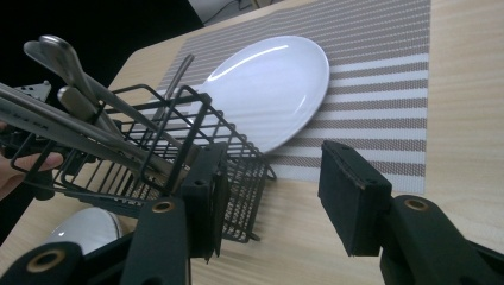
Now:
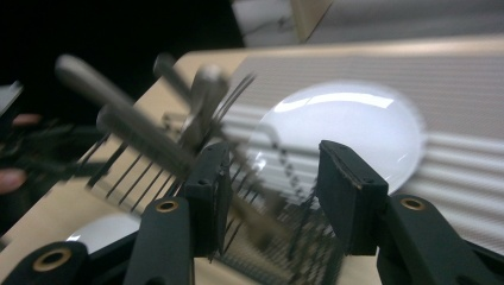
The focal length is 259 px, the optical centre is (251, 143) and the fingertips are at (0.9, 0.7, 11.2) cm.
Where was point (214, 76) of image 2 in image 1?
[54, 41]
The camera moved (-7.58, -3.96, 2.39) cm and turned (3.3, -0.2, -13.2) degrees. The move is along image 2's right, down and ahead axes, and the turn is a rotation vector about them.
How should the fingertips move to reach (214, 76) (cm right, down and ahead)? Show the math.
Match in image 1: (54, 41)
Lens distortion: small
Without the rotation = (54, 41) rotated by (-3.3, 0.2, 13.2) degrees = (86, 17)
Disparity in x = 86 - 214 = -128 px
Pixels from centre = 86 - 251 = -165 px
Depth = (focal length × move right - pixels from centre × move ahead) / disparity = (259 × (-7.58) - (-165) × 2.39) / (-128) = (-1963.22 - (-394.35)) / (-128) = -1568.87 / (-128) = 12.3 cm
Right of the camera = (x - centre x) × depth / focal length = (214 - 251) × 12.3 / 259 = -1.8 cm
Down from the camera = (y - centre y) × depth / focal length = (76 - 143) × 12.3 / 259 = -3.2 cm
Offset = (right, down, depth) - fingertips = (-1.8, -3.2, 12.3) - (0.9, 0.7, 11.2) = (-2.7, -3.9, 1.1) cm
Between the fingers? no
